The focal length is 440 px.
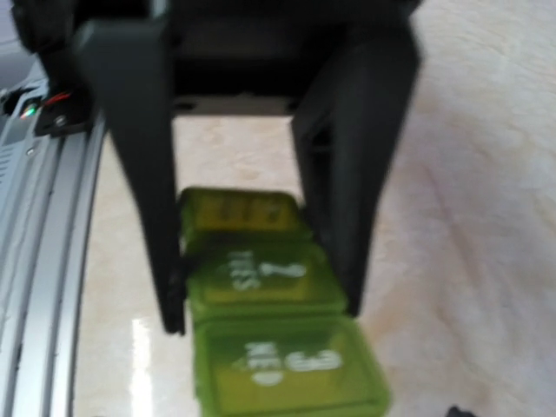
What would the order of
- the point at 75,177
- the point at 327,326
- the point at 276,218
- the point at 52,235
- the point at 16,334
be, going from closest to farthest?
the point at 327,326
the point at 276,218
the point at 16,334
the point at 52,235
the point at 75,177

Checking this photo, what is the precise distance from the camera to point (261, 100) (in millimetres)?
148

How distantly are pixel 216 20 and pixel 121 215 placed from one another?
295 mm

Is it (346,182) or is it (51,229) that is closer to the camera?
(346,182)

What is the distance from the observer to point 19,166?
0.421m

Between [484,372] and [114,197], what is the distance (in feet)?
1.060

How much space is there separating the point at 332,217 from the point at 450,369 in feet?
0.634

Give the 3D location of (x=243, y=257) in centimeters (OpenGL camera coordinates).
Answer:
(-0.8, -1.3, -11.6)

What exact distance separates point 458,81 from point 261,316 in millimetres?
454

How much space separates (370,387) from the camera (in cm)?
8.7

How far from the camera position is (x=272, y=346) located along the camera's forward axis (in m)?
0.092

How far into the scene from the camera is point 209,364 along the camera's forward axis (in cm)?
8.6

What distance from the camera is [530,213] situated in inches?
13.21

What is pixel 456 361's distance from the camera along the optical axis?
0.262 m

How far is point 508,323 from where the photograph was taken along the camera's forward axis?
27.5 centimetres

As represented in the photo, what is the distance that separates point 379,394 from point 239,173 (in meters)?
0.317

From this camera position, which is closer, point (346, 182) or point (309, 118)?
point (346, 182)

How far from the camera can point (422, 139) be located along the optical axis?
1.327 feet

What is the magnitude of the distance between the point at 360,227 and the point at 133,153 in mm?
58

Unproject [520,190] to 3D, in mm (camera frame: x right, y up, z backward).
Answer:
(213, 16, -353)

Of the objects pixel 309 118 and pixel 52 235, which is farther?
pixel 52 235

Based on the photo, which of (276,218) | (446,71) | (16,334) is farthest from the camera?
(446,71)

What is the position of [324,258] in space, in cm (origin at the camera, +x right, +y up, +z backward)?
(1.4, -1.4, -12.3)
